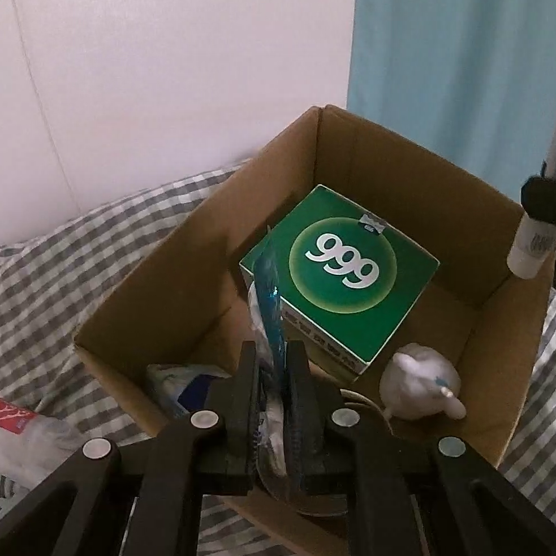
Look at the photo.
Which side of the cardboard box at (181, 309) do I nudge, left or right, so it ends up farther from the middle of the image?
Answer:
right
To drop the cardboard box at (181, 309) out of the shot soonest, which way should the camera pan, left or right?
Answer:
right
